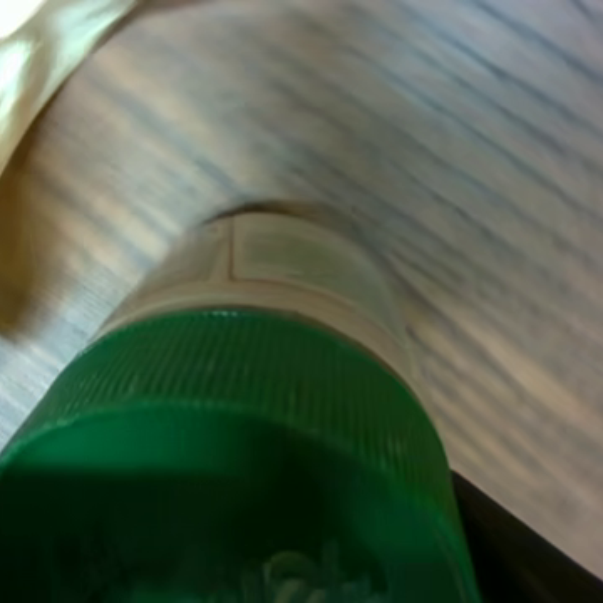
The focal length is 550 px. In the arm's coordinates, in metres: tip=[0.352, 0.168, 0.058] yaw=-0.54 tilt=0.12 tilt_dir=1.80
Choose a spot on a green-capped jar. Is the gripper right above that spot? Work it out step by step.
Green-capped jar: at (237, 402)
Spot straight below the gripper: (260, 345)
Offset right in the image ≈ 0.003 m
Offset up in the image ≈ 0.034 m, after correcting for the viewing angle (in raw pixels, the point is below the landing spot)
Image right, in the arm's axes = (cos(yaw), sin(yaw)) = (cos(-0.54), sin(-0.54)) = (0.858, -0.514)
Image up, in the arm's axes = (-sin(yaw), cos(yaw)) = (0.514, 0.858)
Move = offset right × image right + offset up × image up = 0.003 × (0.858, -0.514) + 0.034 × (0.514, 0.858) = (0.020, 0.028) m
Goal = tip + move = (0.352, 0.168) + (0.020, 0.028) = (0.372, 0.196) m
Length of the move = √(0.020² + 0.028²) = 0.034 m
Lined up (within 0.02 m)? 0.034 ≥ 0.02, so no
